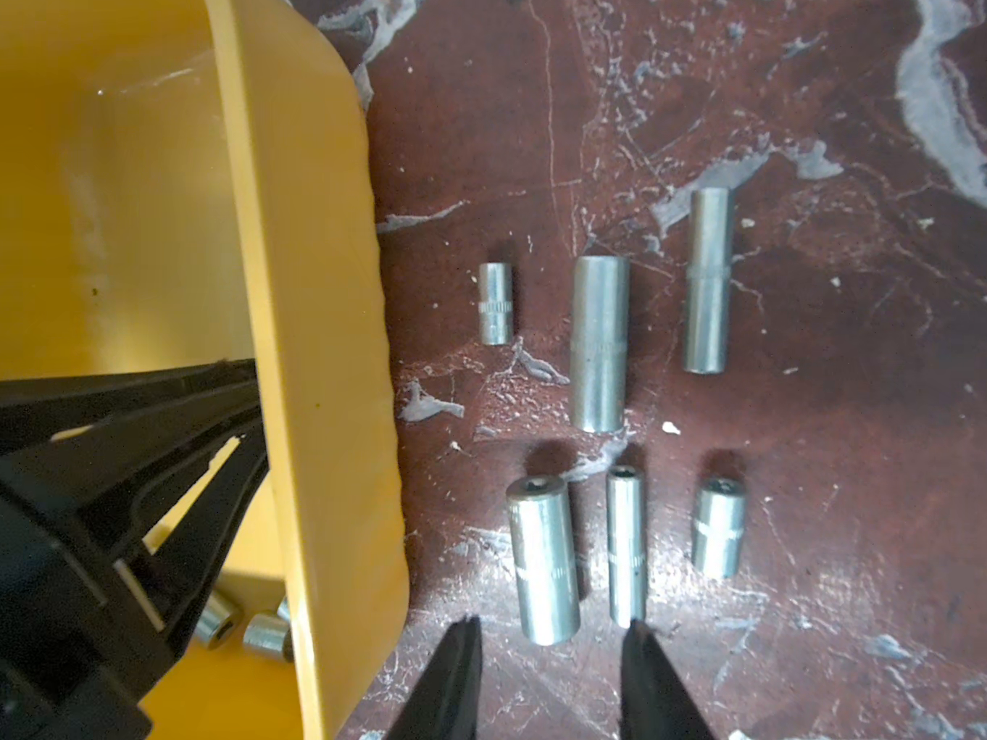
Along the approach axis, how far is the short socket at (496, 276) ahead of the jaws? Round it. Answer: 9 cm
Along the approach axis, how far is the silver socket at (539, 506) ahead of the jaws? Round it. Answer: 6 cm
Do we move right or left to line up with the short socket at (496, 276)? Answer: Left
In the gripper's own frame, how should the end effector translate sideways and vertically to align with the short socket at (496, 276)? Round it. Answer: Left: 2 cm / up: 4 cm
